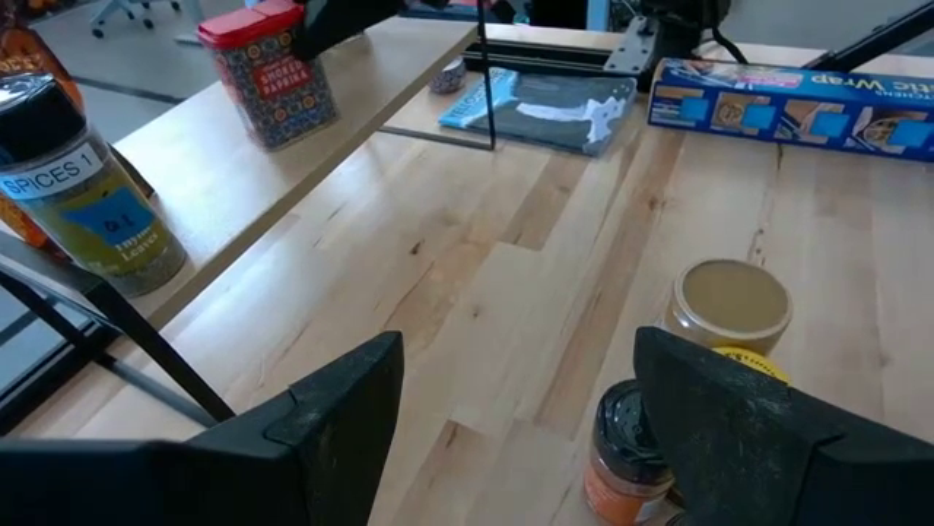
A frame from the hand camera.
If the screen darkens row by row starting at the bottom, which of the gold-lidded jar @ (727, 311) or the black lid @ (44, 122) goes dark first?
the gold-lidded jar
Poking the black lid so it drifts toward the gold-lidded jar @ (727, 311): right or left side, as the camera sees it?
left
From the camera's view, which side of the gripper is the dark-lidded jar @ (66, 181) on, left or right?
left
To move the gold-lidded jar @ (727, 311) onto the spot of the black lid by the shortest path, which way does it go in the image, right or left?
left
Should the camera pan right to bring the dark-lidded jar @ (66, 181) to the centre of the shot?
no
